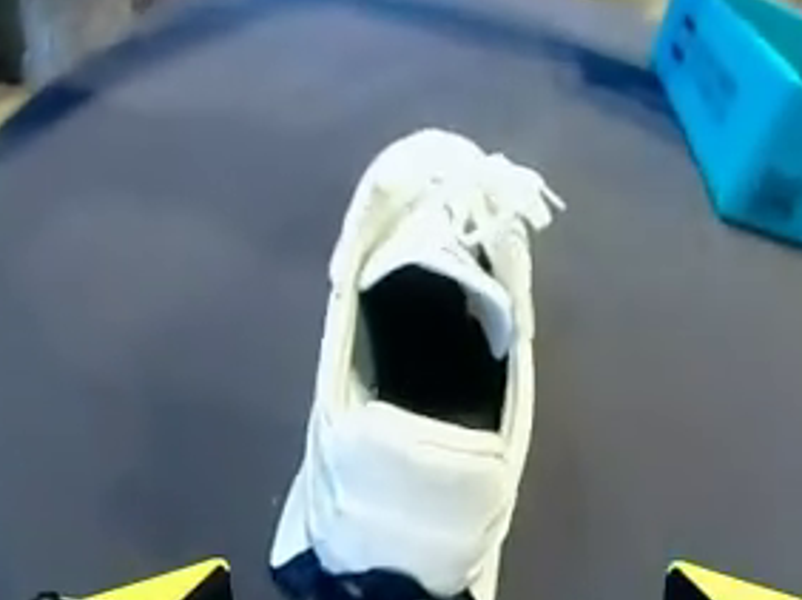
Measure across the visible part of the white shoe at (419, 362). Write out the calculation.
Actual size: about 7.4 cm
Opposite edges: (323, 343), (532, 386)
Size in pixels = sqrt((532 - 323)^2 + (386 - 343)^2) = 213 px
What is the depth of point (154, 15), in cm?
56.8
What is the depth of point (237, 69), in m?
0.494
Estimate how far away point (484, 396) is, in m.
0.244
